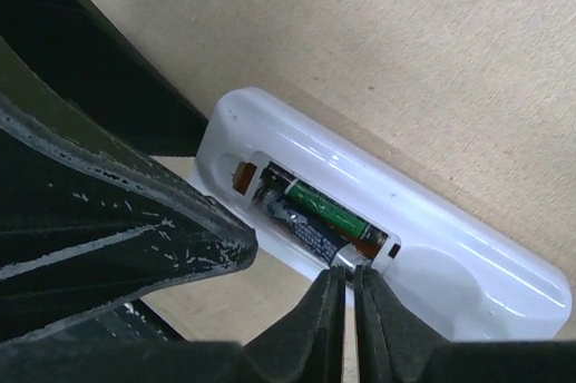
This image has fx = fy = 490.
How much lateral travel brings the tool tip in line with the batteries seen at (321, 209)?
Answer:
left 9 mm
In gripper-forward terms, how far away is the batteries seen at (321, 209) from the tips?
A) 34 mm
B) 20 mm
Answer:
B)
